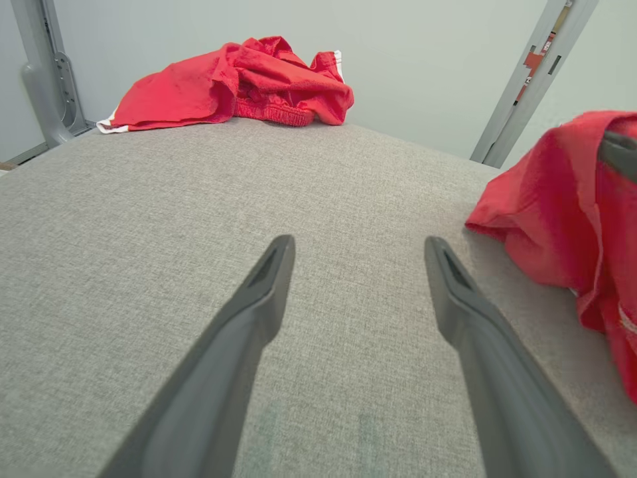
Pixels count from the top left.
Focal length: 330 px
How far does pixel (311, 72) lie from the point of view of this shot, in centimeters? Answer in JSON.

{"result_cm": 37.3}

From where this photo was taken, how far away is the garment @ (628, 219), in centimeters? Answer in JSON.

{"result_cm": 14.3}

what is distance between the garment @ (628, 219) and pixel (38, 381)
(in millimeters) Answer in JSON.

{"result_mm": 291}

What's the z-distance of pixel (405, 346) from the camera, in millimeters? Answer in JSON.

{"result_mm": 189}

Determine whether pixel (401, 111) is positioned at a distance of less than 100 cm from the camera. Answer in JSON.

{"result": true}

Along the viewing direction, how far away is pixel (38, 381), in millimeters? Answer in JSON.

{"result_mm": 155}

